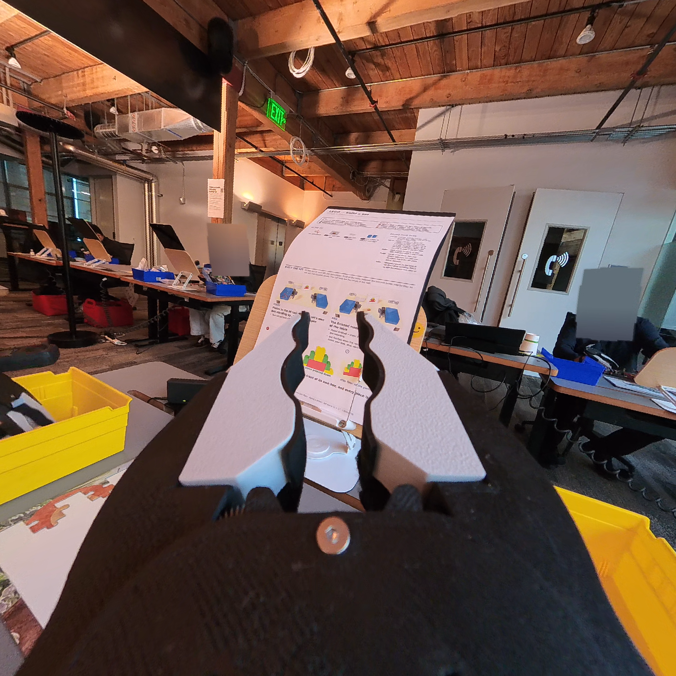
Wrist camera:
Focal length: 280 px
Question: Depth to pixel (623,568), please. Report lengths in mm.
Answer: Looks like 382 mm.

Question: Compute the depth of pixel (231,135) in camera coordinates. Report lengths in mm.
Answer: Maybe 3384 mm.

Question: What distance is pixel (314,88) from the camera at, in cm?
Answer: About 401.5 cm from the camera.

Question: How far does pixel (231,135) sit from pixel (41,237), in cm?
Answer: It comes to 271.0 cm.

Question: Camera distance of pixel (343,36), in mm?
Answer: It's 2651 mm away.

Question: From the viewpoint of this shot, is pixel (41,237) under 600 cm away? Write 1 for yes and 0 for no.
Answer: 1

